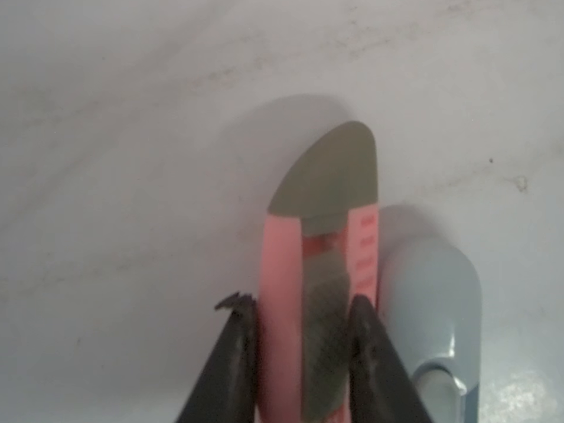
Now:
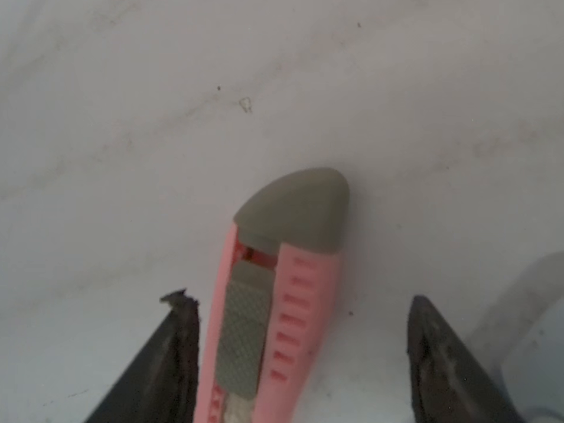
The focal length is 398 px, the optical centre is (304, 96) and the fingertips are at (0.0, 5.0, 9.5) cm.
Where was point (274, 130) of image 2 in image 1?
[550, 214]
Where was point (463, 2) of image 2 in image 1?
out of view
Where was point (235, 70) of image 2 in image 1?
[512, 144]
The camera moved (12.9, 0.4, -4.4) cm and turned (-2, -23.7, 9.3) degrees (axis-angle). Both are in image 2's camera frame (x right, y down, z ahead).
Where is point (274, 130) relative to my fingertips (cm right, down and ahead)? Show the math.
Same point in image 1: (550, 214)
Lens distortion: small
Without the rotation = (550, 214) rotated by (2, 23.7, -9.3) degrees = (904, 175)
Shift in x = 904 − 274 = 630 px
Pixels from centre = 904 − 304 = 600 px
Depth = (focal length × move right − pixels from centre × move ahead) ÷ shift = (398 × 12.9 − 600 × (-4.4)) ÷ 630 = (5134.2 − (-2640)) ÷ 630 = 7774.2 ÷ 630 = 12.3 cm
Right of the camera = (x − centre x) × depth ÷ focal length = (274 − 304) × 12.3 ÷ 398 = -0.9 cm
Down from the camera = (y − centre y) × depth ÷ focal length = (130 − 96) × 12.3 ÷ 398 = 1.1 cm
Offset = (right, down, depth) − fingertips = (-0.9, 1.1, 12.3) − (0.0, 5.0, 9.5) = (-0.9, -3.9, 2.8) cm
Is that point where the fingertips would close? no
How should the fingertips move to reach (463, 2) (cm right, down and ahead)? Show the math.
Same point in image 1: out of view, so can't triangulate
Depth by eye ≈ 10.7 cm
Right of the camera = (x − centre x) × depth ÷ focal length = (463 − 304) × 10.7 ÷ 398 = 4.3 cm
Down from the camera = (y − centre y) × depth ÷ focal length = (2 − 96) × 10.7 ÷ 398 = -2.5 cm
Offset = (right, down, depth) − fingertips = (4.3, -2.5, 10.7) − (0.0, 5.0, 9.5) = (4.3, -7.5, 1.2) cm
Is that point where the fingertips would close? no
